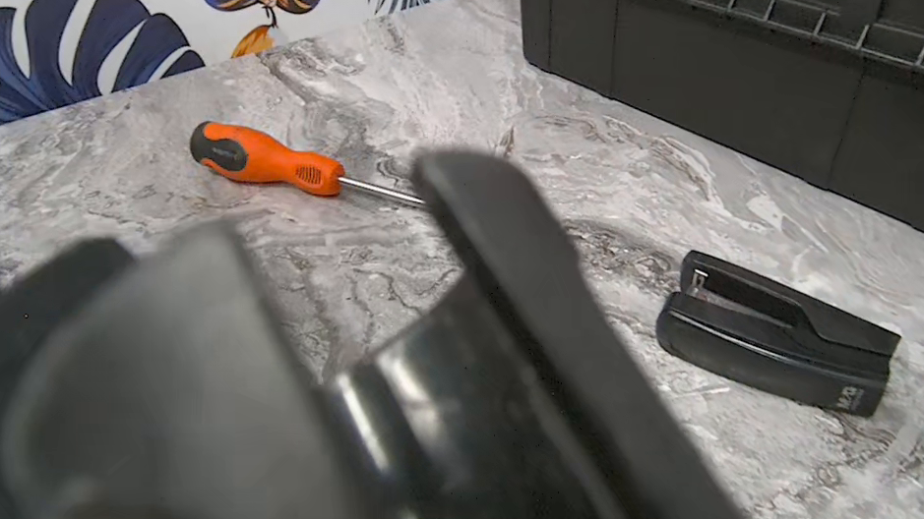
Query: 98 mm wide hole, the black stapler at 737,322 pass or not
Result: yes
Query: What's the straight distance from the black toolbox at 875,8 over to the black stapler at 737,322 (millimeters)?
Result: 196 mm
